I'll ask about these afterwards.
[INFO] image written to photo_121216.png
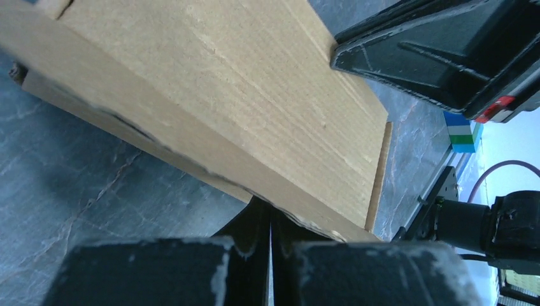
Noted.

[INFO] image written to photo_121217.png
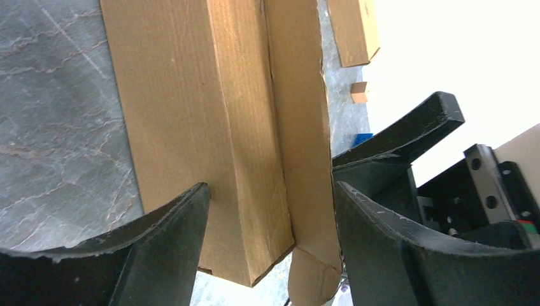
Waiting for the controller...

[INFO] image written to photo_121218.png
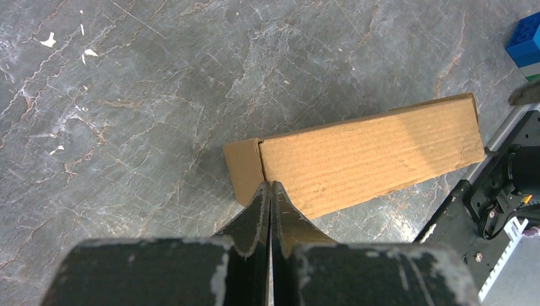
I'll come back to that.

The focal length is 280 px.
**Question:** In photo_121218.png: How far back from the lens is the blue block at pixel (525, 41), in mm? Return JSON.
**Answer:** {"value_mm": 368}

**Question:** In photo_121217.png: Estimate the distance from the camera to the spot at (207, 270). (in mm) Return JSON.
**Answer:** {"value_mm": 170}

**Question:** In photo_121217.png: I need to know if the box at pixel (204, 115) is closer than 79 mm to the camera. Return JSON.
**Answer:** {"value": false}

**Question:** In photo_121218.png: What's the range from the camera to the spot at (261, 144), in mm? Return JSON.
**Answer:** {"value_mm": 151}

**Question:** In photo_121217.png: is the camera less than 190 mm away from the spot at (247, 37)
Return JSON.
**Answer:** {"value": true}

